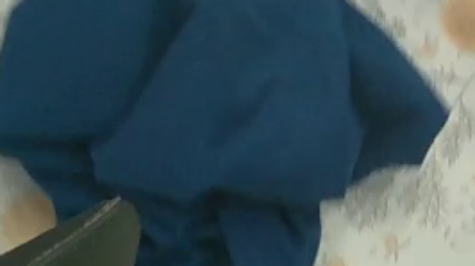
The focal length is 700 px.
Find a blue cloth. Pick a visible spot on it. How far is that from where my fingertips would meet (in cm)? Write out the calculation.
Where the fingertips would meet: at (327, 219), depth ≈ 14.9 cm
Blue cloth: at (208, 91), depth ≈ 33.7 cm
Forward = object depth - fingertip depth = 33.7 - 14.9 = 18.8 cm
Right of the fingertips ≈ -5.9 cm
Down from the fingertips ≈ -3.9 cm
Distance = sqrt(forward^2 + right^2 + down^2) = sqrt(18.8^2 + (-5.9)^2 + (-3.9)^2) = 20.1 cm
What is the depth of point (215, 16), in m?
0.351
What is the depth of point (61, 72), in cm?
34.9
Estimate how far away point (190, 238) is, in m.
0.375
